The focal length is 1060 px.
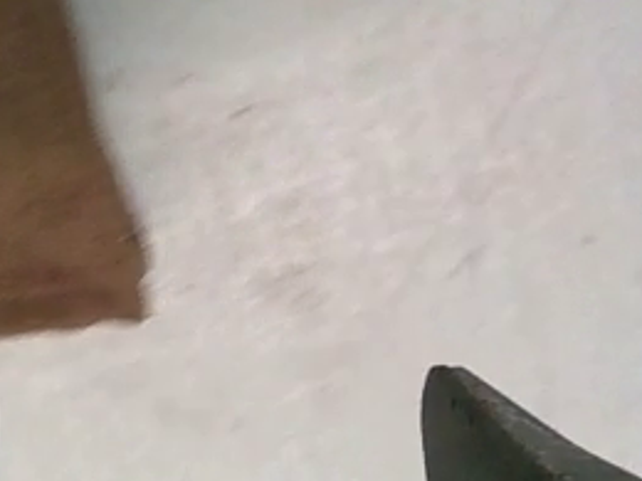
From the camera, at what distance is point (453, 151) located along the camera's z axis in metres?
0.22

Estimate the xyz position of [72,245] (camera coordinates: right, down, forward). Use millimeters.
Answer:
(-50, 1, 207)

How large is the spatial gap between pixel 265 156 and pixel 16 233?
5.1cm

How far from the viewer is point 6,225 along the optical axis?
20.0cm

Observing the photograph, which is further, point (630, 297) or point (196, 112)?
point (630, 297)

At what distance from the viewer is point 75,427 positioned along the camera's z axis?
0.748ft

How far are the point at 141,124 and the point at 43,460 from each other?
0.264 feet

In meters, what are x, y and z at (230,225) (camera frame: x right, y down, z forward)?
(-0.019, -0.003, 0.217)

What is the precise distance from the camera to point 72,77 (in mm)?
196

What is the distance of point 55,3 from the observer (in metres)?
0.19

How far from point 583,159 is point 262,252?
7.0 cm

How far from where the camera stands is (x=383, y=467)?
0.25 m

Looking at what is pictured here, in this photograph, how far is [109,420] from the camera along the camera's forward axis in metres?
0.23

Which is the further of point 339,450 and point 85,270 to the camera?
point 339,450

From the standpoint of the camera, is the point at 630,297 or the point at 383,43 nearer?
the point at 383,43

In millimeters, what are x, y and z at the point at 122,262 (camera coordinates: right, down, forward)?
(-41, 5, 213)

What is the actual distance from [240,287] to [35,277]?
1.69 inches

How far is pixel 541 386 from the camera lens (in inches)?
9.82

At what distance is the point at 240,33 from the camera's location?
202mm

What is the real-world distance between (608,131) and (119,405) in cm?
11.8
